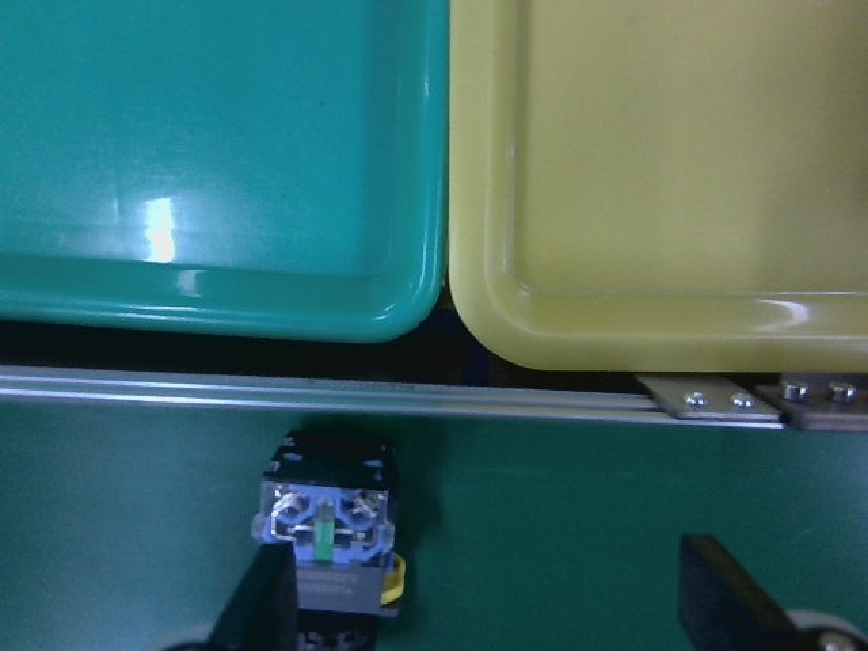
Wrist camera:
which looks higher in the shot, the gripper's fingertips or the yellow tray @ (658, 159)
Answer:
The yellow tray @ (658, 159)
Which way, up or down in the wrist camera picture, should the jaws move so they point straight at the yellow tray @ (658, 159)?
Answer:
Up
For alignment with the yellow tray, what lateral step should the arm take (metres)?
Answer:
Right 0.071 meters
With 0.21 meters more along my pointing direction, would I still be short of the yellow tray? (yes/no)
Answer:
No
